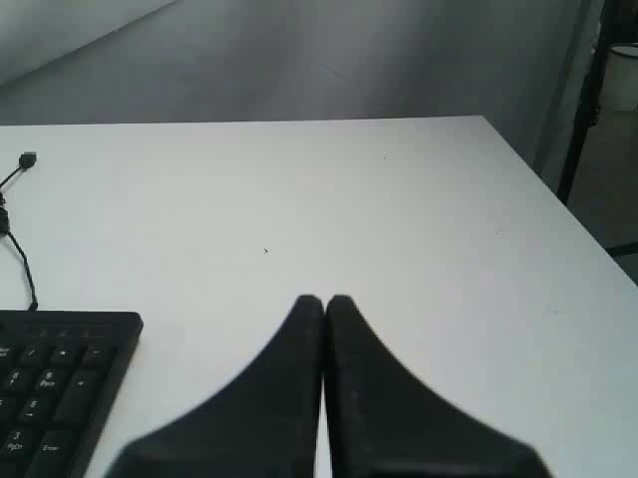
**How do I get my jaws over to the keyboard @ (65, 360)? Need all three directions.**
15.5 centimetres to the left, 11.4 centimetres down, 15.7 centimetres forward.

